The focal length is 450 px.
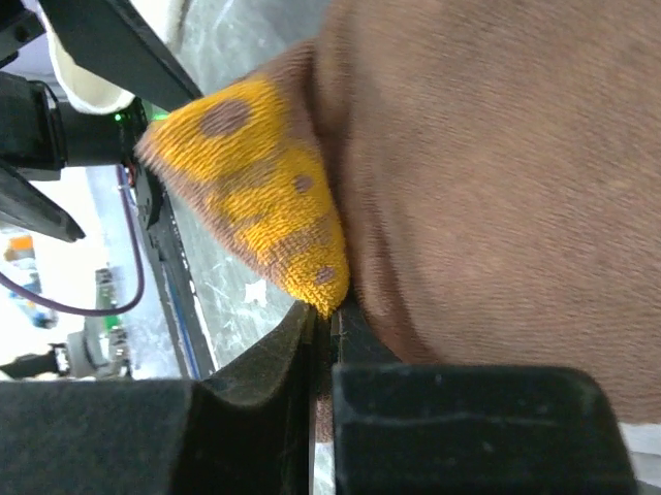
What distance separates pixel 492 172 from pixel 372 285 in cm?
4.7

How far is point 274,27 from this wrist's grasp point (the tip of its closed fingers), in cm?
13.2

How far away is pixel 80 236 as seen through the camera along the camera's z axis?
14.2cm

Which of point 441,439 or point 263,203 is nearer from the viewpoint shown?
point 441,439

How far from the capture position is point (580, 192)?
0.092 meters

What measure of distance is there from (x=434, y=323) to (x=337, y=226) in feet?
0.131

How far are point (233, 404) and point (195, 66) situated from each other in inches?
11.76

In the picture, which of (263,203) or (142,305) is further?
(142,305)

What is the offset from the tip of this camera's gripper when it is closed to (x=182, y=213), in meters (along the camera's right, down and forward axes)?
(-0.124, -0.046, 0.231)

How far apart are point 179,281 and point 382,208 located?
0.324 meters

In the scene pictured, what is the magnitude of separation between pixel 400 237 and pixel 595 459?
100 mm

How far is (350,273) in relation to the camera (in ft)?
0.450

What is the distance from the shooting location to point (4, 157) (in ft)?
1.246

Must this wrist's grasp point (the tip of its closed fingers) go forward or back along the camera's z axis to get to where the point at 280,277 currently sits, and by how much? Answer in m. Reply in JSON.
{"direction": "back", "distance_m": 0.025}

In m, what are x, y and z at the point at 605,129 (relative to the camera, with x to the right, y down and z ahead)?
(0.057, -0.024, 0.089)

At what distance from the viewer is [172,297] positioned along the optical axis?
435mm

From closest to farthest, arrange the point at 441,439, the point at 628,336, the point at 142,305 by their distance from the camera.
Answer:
1. the point at 441,439
2. the point at 628,336
3. the point at 142,305

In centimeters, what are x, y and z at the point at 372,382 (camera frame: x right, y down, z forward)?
(0.3, 1.0, 3.4)

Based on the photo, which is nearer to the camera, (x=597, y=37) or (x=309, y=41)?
(x=597, y=37)

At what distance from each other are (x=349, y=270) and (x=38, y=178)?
1.273ft

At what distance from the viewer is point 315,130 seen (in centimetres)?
14.1

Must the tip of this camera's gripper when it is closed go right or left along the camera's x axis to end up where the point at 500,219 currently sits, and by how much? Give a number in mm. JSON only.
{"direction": "right", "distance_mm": 40}

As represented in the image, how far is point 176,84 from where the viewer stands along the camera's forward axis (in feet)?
0.533

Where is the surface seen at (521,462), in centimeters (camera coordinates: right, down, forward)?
(1.3, 1.4, 2.9)

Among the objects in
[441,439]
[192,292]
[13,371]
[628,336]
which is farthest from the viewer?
[13,371]

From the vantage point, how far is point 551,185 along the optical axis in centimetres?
9.6

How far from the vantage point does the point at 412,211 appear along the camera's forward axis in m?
0.125
